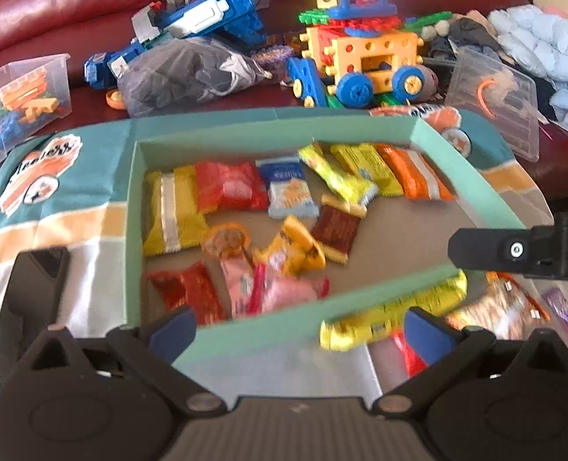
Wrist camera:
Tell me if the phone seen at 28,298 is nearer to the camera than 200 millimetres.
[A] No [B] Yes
[A] No
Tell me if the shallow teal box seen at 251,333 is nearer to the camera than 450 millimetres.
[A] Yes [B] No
[A] Yes
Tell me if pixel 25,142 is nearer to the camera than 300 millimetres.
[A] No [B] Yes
[A] No
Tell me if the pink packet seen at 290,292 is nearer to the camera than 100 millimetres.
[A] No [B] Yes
[A] No
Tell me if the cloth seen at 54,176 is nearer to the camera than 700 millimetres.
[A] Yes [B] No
[A] Yes
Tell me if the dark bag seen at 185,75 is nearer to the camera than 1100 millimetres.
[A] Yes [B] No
[A] Yes
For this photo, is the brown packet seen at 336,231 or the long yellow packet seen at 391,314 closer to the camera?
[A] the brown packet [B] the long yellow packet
[B] the long yellow packet
